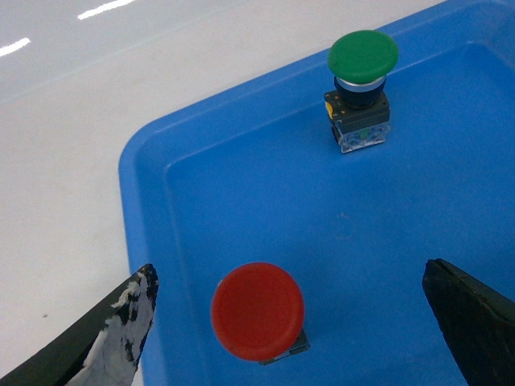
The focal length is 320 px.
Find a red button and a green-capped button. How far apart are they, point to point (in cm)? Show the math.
Red button: pixel (258, 305), depth ~ 12.7 cm
Green-capped button: pixel (364, 55), depth ~ 17.7 cm
Offset in the image plane ~ 13.5 cm
Depth offset = 17.7 - 12.7 = 5.0 cm
Total distance = sqrt(offset in the image plane**2 + depth offset**2) = sqrt(13.5**2 + 5.0**2) = 14.4 cm
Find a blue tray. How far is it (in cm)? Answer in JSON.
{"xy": [240, 178], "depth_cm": 24.7}
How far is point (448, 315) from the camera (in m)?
0.090
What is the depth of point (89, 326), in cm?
7.1
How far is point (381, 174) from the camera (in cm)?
22.4
